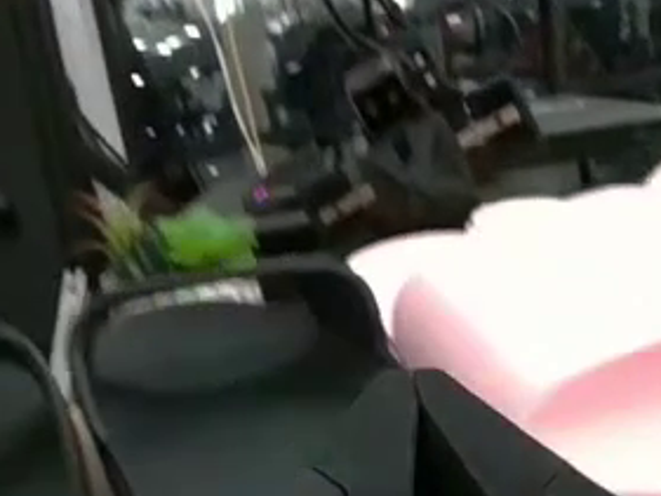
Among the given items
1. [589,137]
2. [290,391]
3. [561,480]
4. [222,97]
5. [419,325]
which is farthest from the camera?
[222,97]

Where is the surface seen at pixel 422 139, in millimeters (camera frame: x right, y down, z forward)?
(69, -80, 569)

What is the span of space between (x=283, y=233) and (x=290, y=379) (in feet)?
3.079

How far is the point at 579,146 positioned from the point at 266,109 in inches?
113.09

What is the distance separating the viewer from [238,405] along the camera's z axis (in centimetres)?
24.0

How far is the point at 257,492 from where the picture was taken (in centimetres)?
18.0

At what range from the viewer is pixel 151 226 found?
65.5 cm

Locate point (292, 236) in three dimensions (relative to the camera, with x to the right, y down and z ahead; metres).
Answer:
(-0.057, -0.018, 1.188)

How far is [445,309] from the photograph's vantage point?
204mm

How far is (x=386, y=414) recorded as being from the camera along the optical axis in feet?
0.285

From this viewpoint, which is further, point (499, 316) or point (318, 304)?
point (318, 304)

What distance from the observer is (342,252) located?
0.605 metres

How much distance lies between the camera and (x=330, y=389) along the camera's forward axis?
0.782ft

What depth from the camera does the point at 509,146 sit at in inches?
23.33

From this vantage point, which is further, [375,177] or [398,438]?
[375,177]

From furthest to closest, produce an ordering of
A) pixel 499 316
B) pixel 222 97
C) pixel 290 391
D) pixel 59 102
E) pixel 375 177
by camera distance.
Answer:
pixel 222 97
pixel 59 102
pixel 375 177
pixel 290 391
pixel 499 316

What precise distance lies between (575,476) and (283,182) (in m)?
1.272

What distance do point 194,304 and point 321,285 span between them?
0.084 metres

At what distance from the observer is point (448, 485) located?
3.18 inches

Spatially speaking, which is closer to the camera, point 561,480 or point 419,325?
point 561,480

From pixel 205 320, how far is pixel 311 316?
0.154 ft

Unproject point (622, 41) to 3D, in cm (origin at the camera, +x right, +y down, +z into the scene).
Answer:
(152.5, -107.9, 397.0)

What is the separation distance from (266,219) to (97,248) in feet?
1.779
